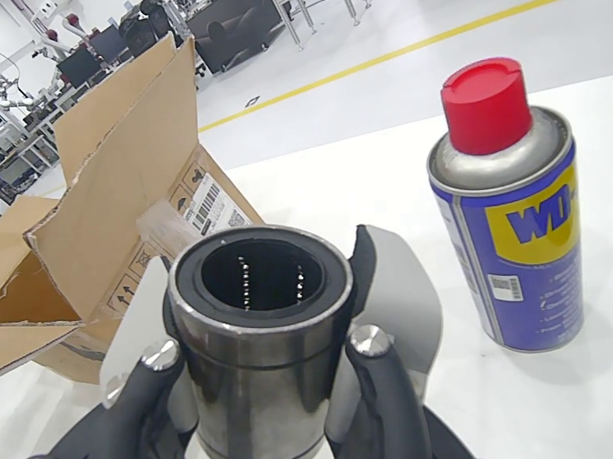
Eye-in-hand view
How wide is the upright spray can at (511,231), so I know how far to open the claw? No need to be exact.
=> 0.06 m.
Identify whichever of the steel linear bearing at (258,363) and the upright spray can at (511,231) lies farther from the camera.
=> The upright spray can.
